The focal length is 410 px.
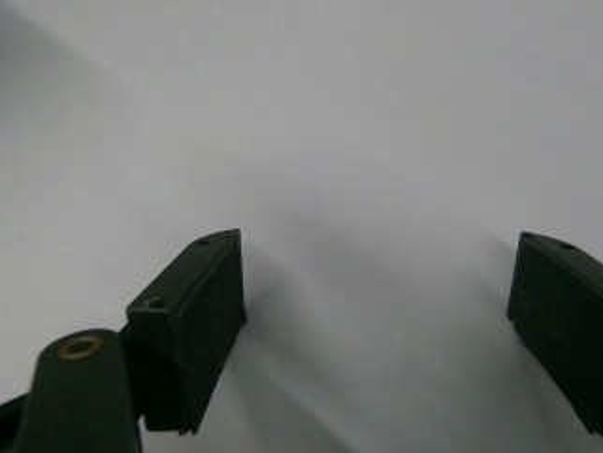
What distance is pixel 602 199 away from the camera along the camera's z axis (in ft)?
0.377

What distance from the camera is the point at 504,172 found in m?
0.122

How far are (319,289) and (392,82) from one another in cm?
8.3

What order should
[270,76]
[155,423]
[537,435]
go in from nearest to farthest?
[155,423], [537,435], [270,76]

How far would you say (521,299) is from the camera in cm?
8.3

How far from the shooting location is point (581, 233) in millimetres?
110

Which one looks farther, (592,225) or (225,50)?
(225,50)

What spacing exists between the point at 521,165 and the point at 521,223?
0.022 metres

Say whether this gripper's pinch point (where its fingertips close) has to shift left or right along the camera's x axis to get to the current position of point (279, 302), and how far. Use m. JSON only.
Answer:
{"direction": "left", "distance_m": 0.024}

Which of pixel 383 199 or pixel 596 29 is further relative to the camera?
pixel 596 29

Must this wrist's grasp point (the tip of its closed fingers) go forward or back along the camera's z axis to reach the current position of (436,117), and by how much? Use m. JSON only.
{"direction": "forward", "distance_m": 0.024}

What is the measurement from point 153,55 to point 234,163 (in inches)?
2.53

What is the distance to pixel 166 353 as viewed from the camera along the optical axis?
63 millimetres

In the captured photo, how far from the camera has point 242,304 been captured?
106 millimetres

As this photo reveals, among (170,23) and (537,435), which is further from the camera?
(170,23)

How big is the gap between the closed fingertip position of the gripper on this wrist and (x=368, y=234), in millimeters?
6

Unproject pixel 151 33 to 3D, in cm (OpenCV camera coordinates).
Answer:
(-5.9, -7.7, 16.8)

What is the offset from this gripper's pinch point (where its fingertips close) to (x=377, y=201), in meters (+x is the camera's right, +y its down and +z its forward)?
(0.004, -0.014, 0.010)

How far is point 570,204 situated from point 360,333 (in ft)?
0.243

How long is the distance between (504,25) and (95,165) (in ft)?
0.526

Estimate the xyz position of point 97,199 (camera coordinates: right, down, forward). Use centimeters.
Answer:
(-6.1, -0.8, 12.9)

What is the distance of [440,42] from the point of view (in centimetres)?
15.4

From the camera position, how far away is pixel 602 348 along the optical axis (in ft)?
0.195

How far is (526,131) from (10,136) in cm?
17.2

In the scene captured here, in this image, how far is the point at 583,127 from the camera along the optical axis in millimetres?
129

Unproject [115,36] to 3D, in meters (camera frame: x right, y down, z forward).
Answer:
(-0.073, -0.075, 0.168)

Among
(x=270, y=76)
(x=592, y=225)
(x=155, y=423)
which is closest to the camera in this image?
(x=155, y=423)
